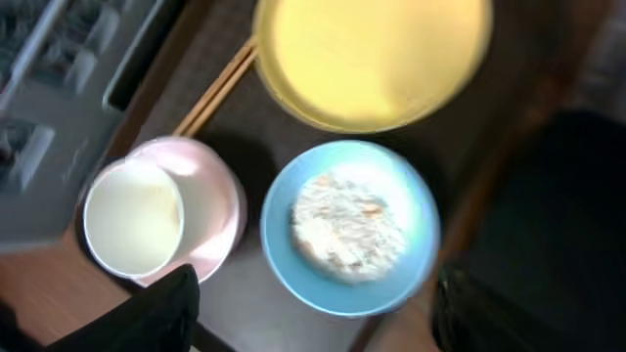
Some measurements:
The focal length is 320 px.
Where should a robot be, left or right of the white cup, to push it away from the side edge of the picture it's nearest?
1. right
2. left
2
If you had to point to where the white cup isn't, would you point left or right of centre?
1. right
2. left
1
